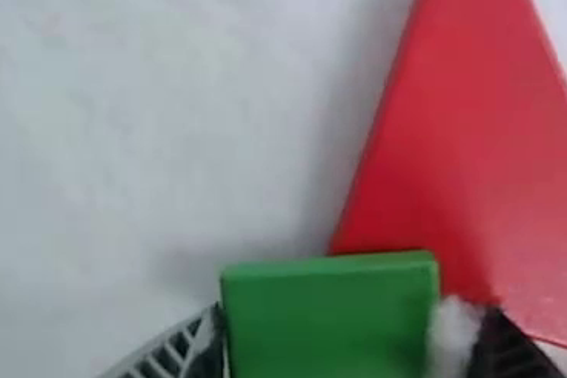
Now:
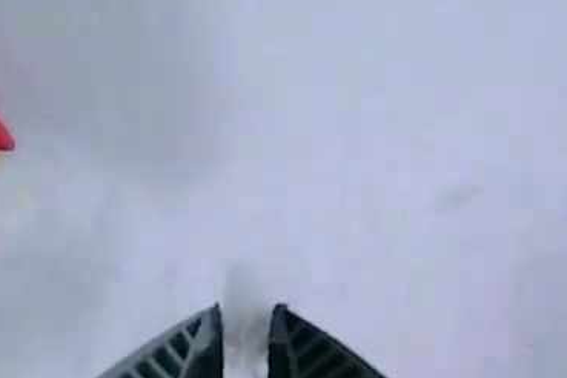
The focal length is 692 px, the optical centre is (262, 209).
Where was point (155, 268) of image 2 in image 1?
out of view
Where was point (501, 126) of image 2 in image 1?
out of view
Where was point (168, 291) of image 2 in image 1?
out of view
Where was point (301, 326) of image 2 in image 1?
on the gripper
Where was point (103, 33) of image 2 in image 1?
out of view
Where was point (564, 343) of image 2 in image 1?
out of view
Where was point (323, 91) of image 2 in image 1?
out of view
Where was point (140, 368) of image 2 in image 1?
on the gripper
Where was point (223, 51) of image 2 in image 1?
out of view
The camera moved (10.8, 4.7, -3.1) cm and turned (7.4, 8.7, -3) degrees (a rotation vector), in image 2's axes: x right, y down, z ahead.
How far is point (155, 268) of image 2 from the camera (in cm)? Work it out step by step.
In image 1: out of view, so can't triangulate
Depth by eye: about 15.7 cm
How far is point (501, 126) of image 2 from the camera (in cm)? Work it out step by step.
In image 1: out of view, so can't triangulate
Depth by eye: about 16.0 cm
